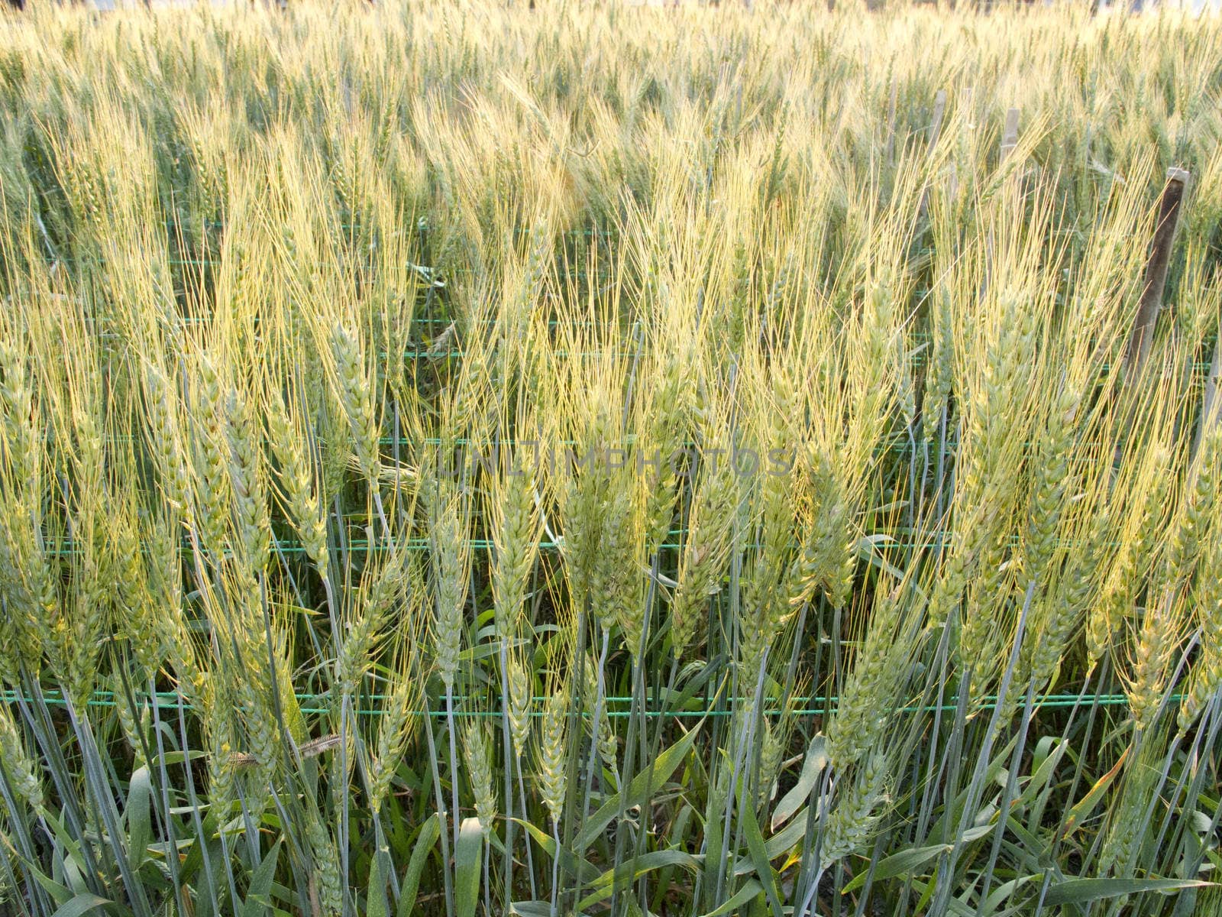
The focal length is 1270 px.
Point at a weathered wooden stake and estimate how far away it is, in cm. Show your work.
Position in the image: (1156, 270)
Edge pixels: (1132, 371), (1178, 170)
Span in the image = sqrt((1178 - 1132)^2 + (371 - 170)^2) = 206 px
Physical span ≈ 22.0 cm
Distance from the camera = focal length * physical span / span in the image = 1270 * 22.0 / 206 = 135.6 cm
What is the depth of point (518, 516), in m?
0.869
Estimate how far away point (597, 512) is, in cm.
87.0
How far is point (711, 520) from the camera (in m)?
0.866
